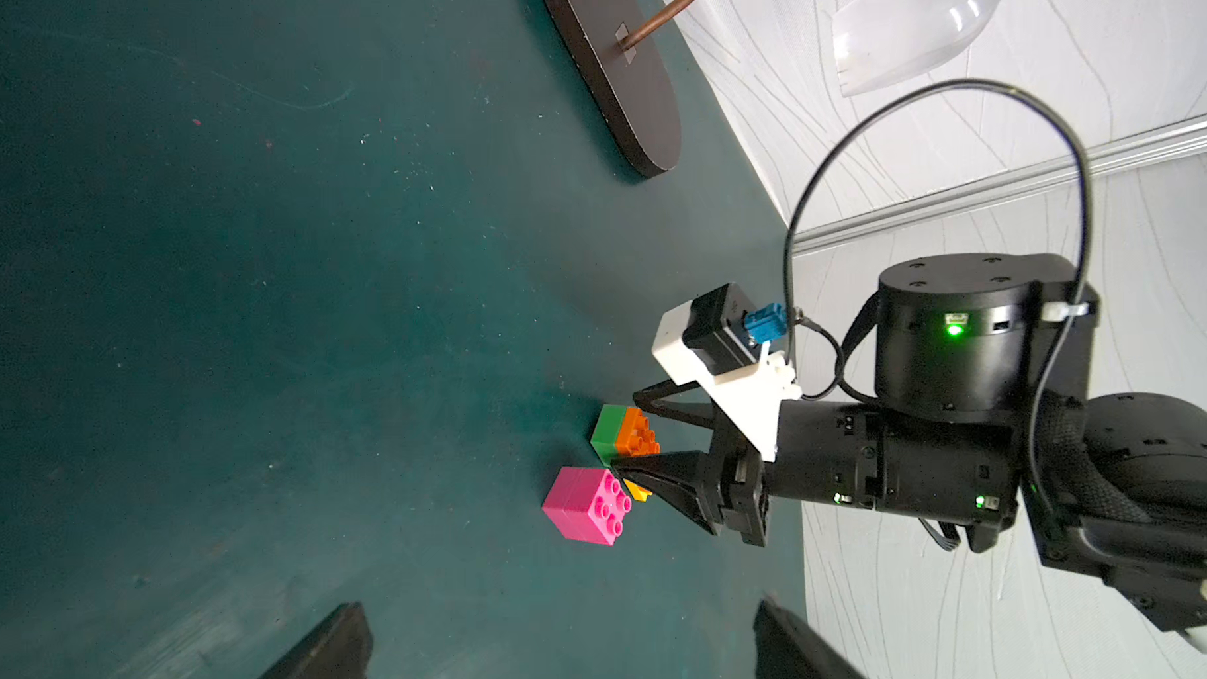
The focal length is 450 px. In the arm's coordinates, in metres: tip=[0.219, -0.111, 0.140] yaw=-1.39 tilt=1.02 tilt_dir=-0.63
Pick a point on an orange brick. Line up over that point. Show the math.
Orange brick: at (638, 433)
Where the gripper would land: (320, 549)
Gap right in the image ≈ 0.187 m
Gap up in the image ≈ 0.048 m
Image right, in the arm's axes = (cos(yaw), sin(yaw)) = (cos(-1.39), sin(-1.39)) = (0.180, -0.984)
Image up, in the arm's axes = (-sin(yaw), cos(yaw)) = (0.984, 0.180)
Move = gap right * image right + gap up * image up = 0.187 * (0.180, -0.984) + 0.048 * (0.984, 0.180) = (0.081, -0.175) m
Target = tip + move = (0.219, -0.111) + (0.081, -0.175) = (0.300, -0.286) m
Length of the move = sqrt(0.081^2 + (-0.175)^2) = 0.193 m
Already lined up (within 0.02 m)? 0.193 >= 0.02, so no
